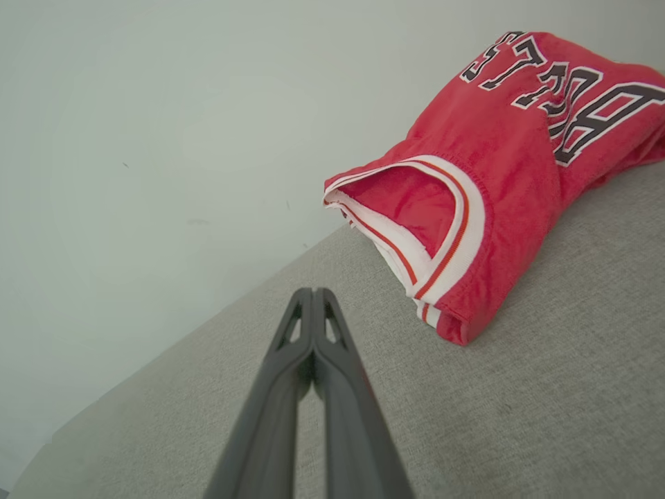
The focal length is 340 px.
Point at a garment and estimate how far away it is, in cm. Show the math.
Position in the image: (550, 116)
Edges: (391, 268), (610, 61)
Apparent size = sqrt((610 - 391)**2 + (268 - 61)**2) = 301 px
Actual size ~ 18.8 cm
Distance = focal length * actual size / apparent size = 340 * 18.8 / 301 = 21.2 cm
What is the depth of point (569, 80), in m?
0.221
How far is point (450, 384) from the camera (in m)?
0.183
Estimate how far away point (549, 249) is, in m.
0.207
